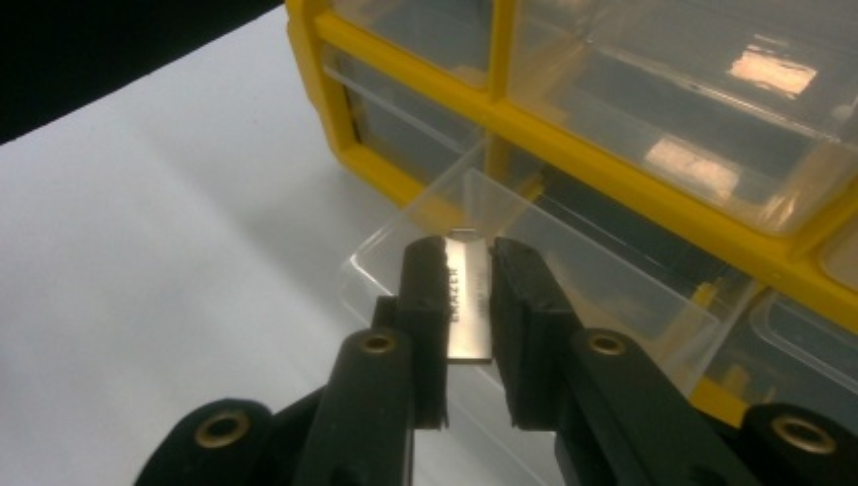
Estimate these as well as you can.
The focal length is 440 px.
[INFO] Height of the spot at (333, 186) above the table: 0.000m
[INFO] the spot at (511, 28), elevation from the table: 0.152m
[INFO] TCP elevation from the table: 0.148m
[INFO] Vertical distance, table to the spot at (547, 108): 0.127m
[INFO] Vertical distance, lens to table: 0.245m
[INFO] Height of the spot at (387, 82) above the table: 0.102m
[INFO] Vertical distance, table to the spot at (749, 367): 0.057m
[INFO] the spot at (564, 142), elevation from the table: 0.119m
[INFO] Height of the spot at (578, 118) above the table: 0.128m
